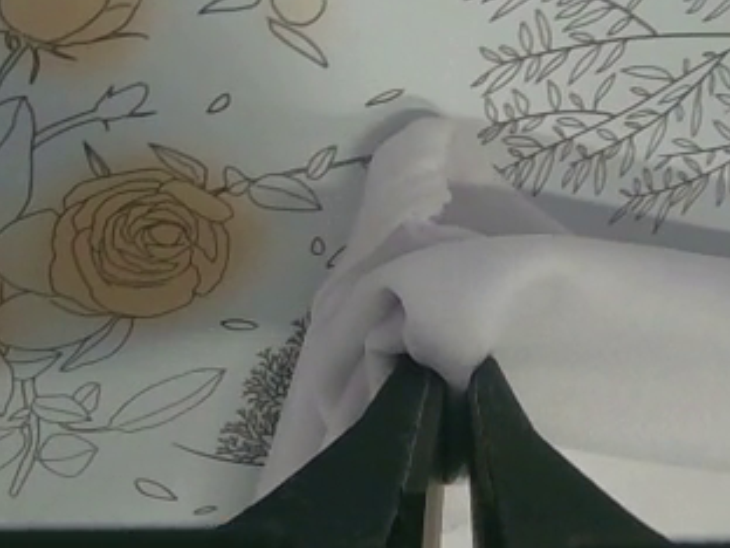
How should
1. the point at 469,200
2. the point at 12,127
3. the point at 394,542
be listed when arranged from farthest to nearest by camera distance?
the point at 469,200 → the point at 12,127 → the point at 394,542

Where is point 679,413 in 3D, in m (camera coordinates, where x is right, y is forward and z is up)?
(0.061, 0.174, -0.027)

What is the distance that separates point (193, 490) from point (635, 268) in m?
0.090

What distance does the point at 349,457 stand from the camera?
0.321 ft

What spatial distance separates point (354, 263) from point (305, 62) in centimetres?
3.4

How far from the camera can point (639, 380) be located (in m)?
0.168

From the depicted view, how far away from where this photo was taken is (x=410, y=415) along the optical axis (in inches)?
4.37

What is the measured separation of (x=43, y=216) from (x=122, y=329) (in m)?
0.023

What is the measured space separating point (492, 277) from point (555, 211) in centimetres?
2.8

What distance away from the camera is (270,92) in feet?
0.445

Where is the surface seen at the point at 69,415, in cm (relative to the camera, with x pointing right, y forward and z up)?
(-4.8, 15.5, -2.3)

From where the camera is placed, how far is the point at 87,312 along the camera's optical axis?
146mm

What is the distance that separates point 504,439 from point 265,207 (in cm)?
6.0

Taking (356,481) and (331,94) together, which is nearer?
(356,481)

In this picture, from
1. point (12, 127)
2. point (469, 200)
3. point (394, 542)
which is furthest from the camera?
point (469, 200)

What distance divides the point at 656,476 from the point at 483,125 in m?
0.093

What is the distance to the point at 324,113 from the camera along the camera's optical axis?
140mm

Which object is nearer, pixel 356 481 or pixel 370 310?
pixel 356 481

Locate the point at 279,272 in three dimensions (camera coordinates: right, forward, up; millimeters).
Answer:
(-14, 153, 0)

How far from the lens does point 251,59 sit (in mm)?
132

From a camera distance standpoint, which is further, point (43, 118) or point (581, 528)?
point (43, 118)

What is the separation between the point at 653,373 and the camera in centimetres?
16.8

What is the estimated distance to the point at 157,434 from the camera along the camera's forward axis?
0.535 feet
